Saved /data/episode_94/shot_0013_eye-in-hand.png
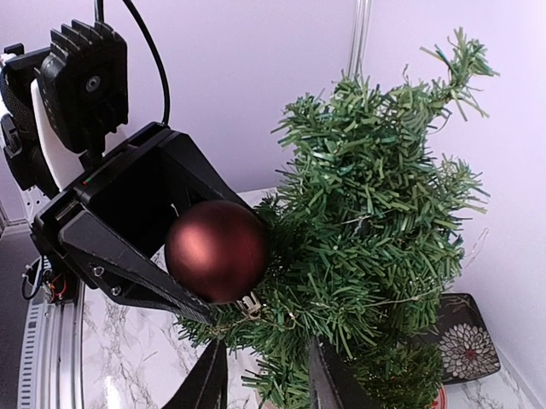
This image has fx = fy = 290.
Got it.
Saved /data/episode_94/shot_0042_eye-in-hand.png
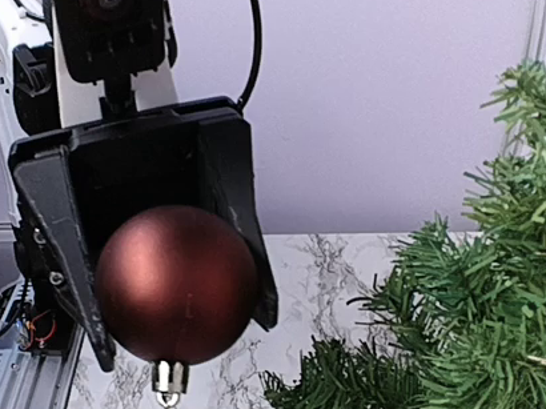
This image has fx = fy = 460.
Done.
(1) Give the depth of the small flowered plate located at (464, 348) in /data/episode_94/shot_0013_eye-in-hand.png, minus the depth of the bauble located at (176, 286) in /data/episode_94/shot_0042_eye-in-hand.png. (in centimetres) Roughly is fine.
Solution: 29 cm
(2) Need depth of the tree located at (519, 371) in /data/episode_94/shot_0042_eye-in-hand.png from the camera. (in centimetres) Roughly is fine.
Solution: 11 cm
